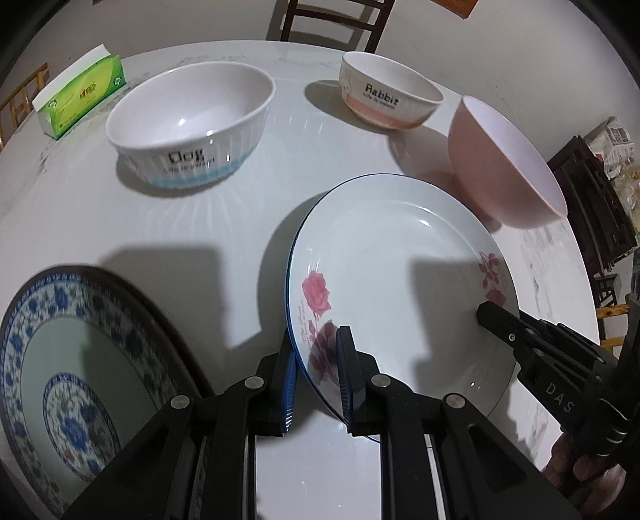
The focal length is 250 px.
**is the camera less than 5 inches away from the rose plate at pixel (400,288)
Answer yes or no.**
No

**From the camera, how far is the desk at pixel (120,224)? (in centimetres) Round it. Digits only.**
13

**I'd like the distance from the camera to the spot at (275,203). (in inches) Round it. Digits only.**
6

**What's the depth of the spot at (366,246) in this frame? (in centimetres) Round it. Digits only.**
15

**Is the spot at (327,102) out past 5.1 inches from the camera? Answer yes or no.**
Yes

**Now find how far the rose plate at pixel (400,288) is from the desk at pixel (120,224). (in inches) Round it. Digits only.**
8

